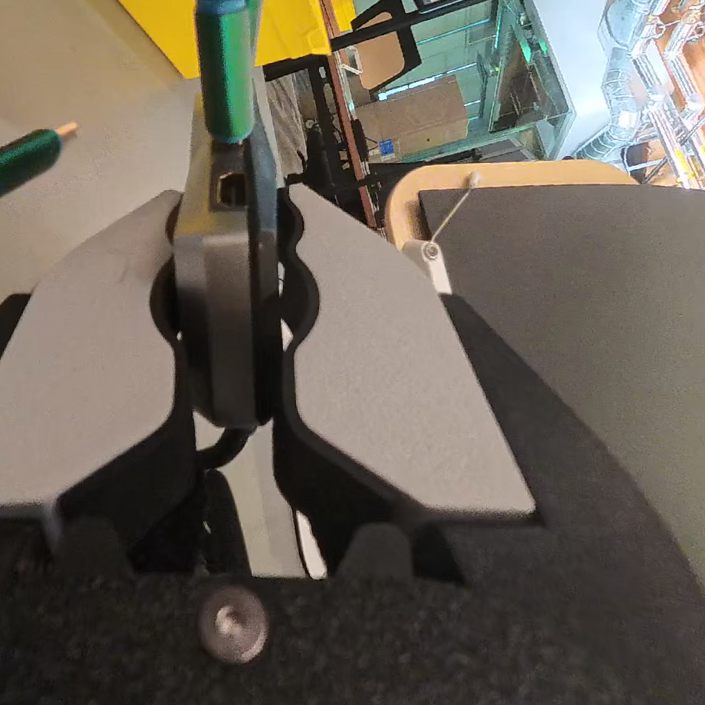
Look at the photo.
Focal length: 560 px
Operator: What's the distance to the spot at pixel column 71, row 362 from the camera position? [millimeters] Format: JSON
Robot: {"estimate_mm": 75}
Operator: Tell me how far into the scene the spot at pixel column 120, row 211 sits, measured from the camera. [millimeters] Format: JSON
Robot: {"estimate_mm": 237}
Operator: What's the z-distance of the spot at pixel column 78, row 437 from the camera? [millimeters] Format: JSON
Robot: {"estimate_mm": 68}
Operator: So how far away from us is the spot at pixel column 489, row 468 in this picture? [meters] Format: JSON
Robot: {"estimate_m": 0.076}
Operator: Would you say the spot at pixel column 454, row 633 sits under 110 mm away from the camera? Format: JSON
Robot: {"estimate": true}
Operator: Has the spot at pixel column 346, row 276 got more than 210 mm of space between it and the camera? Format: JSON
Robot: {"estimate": false}
